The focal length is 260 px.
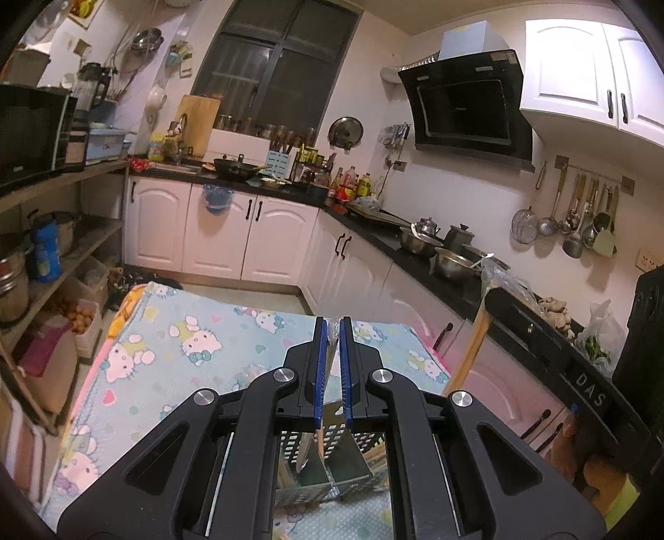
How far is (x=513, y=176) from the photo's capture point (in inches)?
38.76

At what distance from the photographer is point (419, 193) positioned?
160.8 cm

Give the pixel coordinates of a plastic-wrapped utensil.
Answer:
(328, 374)

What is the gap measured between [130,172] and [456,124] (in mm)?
1871

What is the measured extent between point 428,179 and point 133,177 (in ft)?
6.053

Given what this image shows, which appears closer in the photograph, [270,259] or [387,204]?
[270,259]

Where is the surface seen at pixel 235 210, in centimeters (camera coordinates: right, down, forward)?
(-57.3, -32.7, 143.7)

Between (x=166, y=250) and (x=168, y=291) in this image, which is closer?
(x=168, y=291)

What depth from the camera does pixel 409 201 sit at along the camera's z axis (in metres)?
1.688

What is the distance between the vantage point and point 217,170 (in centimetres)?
140.8

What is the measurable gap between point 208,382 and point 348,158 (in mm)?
2079

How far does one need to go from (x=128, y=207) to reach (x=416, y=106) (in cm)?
190.6

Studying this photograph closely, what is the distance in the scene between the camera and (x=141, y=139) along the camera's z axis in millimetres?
1267

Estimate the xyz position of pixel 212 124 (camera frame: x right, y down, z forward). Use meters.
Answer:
(-0.898, -1.060, 1.571)

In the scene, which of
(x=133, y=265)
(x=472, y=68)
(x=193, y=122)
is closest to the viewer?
(x=472, y=68)

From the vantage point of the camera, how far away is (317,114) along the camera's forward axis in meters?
1.904

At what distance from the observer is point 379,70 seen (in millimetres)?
1829

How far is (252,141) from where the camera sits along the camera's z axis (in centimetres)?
177.5
